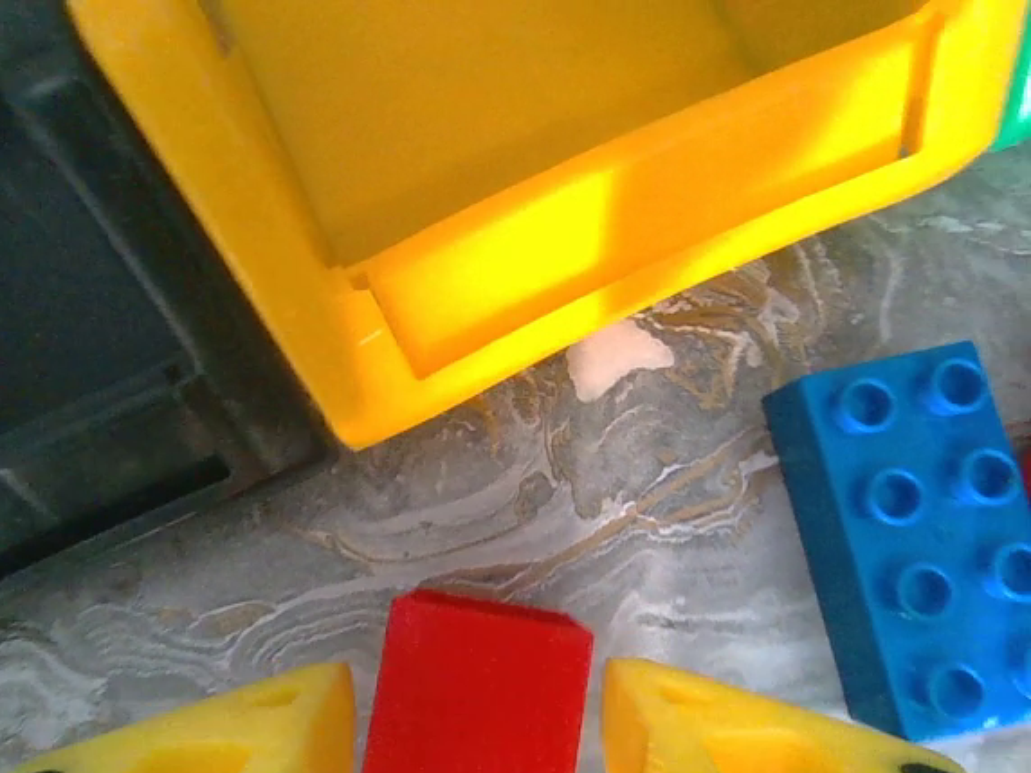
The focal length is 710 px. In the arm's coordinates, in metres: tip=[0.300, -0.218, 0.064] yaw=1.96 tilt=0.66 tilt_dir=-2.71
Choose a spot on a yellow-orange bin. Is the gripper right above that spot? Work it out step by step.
Yellow-orange bin: pixel (440, 188)
Spot straight below the gripper: (475, 689)
Gap right in the image: about -0.008 m
Gap up in the image: about 0.097 m
Image right, in the arm's axes = (cos(yaw), sin(yaw)) = (cos(1.96), sin(1.96)) = (-0.379, 0.925)
Image up, in the arm's axes = (-sin(yaw), cos(yaw)) = (-0.925, -0.379)
Move = gap right * image right + gap up * image up = -0.008 * (-0.379, 0.925) + 0.097 * (-0.925, -0.379) = (-0.087, -0.044) m
Target = tip + move = (0.300, -0.218) + (-0.087, -0.044) = (0.213, -0.262) m
Length of the move = sqrt((-0.087)^2 + (-0.044)^2) = 0.097 m
Lined up (within 0.02 m)? 0.097 >= 0.02, so no
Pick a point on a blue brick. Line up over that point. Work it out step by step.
Blue brick: pixel (912, 514)
Spot straight below the gripper: (475, 689)
Gap right in the image: about 0.072 m
Gap up in the image: about 0.027 m
Image right, in the arm's axes = (cos(yaw), sin(yaw)) = (cos(1.96), sin(1.96)) = (-0.379, 0.925)
Image up, in the arm's axes = (-sin(yaw), cos(yaw)) = (-0.925, -0.379)
Move = gap right * image right + gap up * image up = 0.072 * (-0.379, 0.925) + 0.027 * (-0.925, -0.379) = (-0.052, 0.056) m
Target = tip + move = (0.300, -0.218) + (-0.052, 0.056) = (0.248, -0.162) m
Length of the move = sqrt((-0.052)^2 + 0.056^2) = 0.076 m
Lined up already (within 0.02 m)? 0.076 >= 0.02, so no
